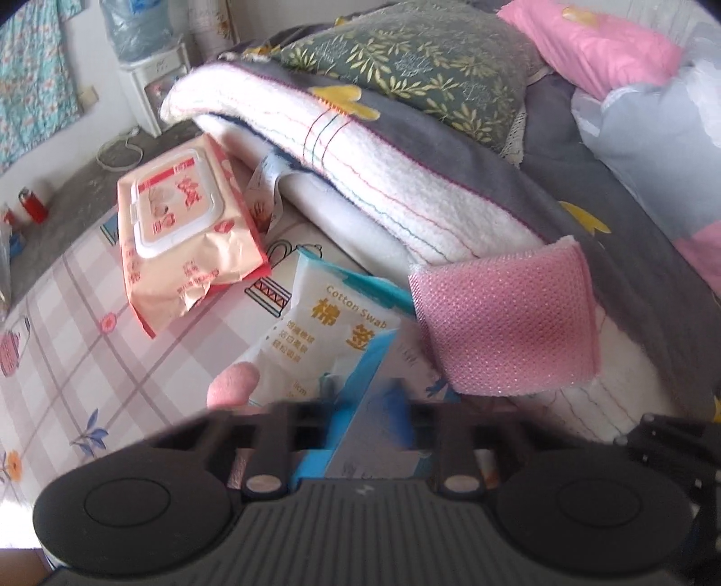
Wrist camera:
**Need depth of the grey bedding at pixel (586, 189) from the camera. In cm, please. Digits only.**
26.7

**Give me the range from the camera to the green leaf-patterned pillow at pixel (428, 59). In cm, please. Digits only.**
26.0

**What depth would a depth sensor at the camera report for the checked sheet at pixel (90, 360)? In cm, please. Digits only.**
21.2

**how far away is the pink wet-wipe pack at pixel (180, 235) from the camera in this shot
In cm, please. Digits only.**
20.6

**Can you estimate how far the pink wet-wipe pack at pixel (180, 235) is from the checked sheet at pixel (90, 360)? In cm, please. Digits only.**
14.1

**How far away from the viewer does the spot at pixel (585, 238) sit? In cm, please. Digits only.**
20.4

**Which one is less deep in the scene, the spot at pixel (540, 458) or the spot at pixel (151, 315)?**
spot at pixel (540, 458)

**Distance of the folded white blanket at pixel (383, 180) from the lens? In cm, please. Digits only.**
21.1

